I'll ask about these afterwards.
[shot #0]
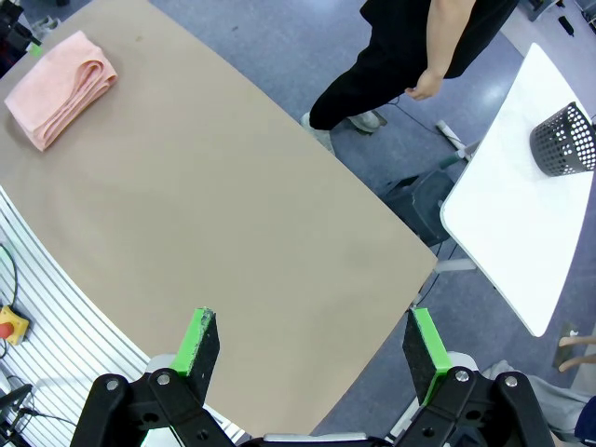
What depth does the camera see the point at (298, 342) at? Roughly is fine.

Roughly 27 inches

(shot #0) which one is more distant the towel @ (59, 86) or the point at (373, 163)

The point at (373, 163)

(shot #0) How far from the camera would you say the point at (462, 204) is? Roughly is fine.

Roughly 34 inches

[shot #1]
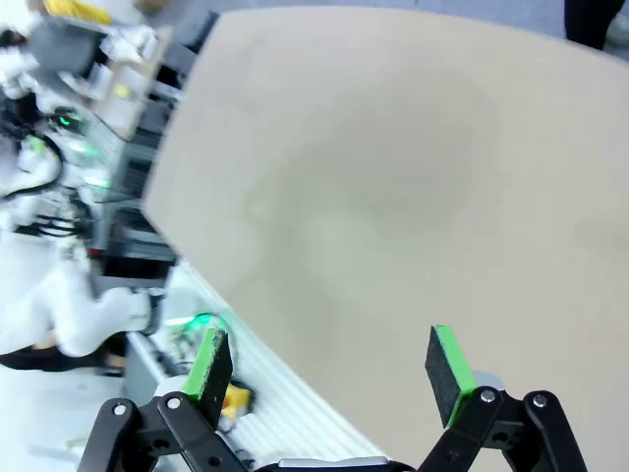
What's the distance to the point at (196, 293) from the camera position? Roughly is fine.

Roughly 37 inches

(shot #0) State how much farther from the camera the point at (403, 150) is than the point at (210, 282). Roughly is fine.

Roughly 49 inches

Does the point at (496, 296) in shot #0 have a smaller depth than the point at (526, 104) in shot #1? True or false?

False

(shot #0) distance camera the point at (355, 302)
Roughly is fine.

Roughly 29 inches

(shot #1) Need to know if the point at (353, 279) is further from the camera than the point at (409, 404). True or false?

True

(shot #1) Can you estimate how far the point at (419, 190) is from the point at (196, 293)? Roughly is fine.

Roughly 28 inches

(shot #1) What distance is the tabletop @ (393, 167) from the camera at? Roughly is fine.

Roughly 18 inches

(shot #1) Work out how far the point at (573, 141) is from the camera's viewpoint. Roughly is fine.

Roughly 13 inches

